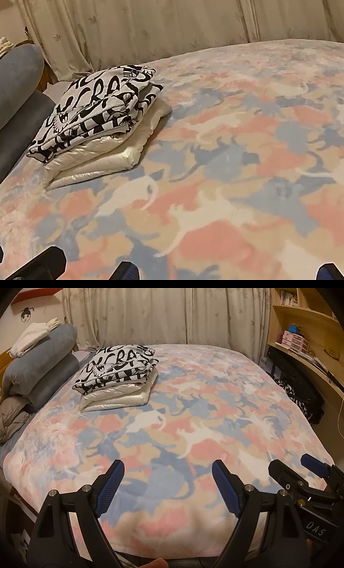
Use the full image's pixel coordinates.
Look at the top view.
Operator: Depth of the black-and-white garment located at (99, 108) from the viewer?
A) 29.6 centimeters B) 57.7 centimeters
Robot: B) 57.7 centimeters
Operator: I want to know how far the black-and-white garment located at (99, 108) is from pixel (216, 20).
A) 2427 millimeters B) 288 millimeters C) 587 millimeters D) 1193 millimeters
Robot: D) 1193 millimeters
